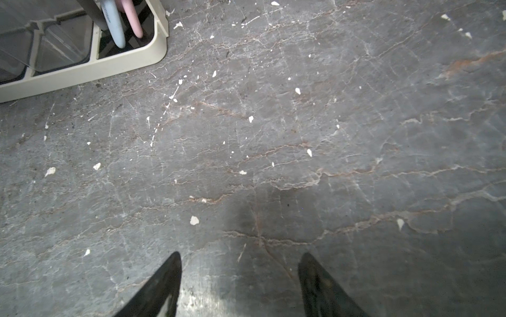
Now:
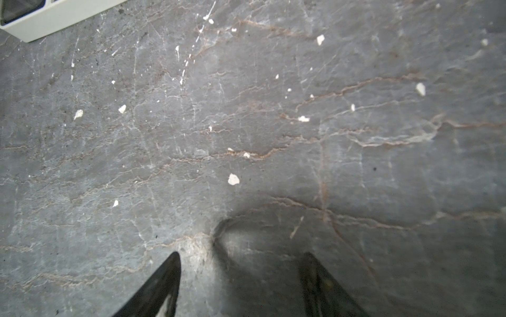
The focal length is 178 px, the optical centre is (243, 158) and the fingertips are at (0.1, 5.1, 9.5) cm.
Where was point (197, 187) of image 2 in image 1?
[164, 229]
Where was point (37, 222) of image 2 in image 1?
out of view
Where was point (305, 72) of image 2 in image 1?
[242, 140]
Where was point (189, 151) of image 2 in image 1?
[158, 200]
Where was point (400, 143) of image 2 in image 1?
[301, 187]
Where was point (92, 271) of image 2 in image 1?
out of view
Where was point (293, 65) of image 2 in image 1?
[234, 135]
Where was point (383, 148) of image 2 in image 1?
[292, 190]
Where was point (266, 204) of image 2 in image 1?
[219, 237]
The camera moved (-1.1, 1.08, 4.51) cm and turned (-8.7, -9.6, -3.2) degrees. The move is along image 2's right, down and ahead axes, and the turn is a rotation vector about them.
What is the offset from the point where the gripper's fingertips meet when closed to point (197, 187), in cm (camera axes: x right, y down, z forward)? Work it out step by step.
Match in image 1: (164, 229)
Lens distortion: small
Corrected for the turn = (164, 229) rotated by (8.7, 9.6, 3.2) degrees = (197, 193)
Shift in y = 193 - 187 = 6 px, too small to triangulate
Depth ≈ 12.1 cm
Right of the camera ≈ -3.2 cm
Down from the camera ≈ 1.8 cm
Offset = (right, down, depth) - fingertips = (-3.2, 1.8, 12.1) - (0.1, 5.1, 9.5) = (-3.3, -3.3, 2.6) cm
Between the fingers? no
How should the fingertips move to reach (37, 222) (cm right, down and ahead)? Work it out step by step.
Match in image 1: out of view, so can't triangulate
Depth ≈ 16.1 cm
Right of the camera ≈ -18.8 cm
Down from the camera ≈ 5.4 cm
Offset = (right, down, depth) - fingertips = (-18.8, 5.4, 16.1) - (0.1, 5.1, 9.5) = (-18.9, 0.3, 6.6) cm
Between the fingers? no
